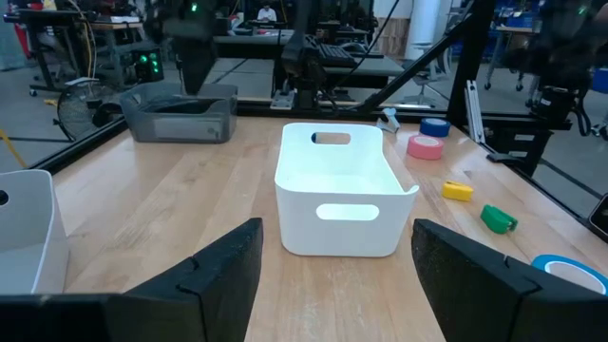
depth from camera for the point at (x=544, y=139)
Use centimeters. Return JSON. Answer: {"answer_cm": 74.8}
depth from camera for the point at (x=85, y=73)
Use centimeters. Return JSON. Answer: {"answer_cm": 336.2}
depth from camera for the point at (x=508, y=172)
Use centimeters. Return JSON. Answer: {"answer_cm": 51.5}
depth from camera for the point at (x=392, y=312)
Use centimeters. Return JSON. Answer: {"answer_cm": 26.4}
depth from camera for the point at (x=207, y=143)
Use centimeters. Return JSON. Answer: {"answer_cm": 58.1}
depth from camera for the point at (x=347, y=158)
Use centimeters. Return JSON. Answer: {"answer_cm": 46.5}
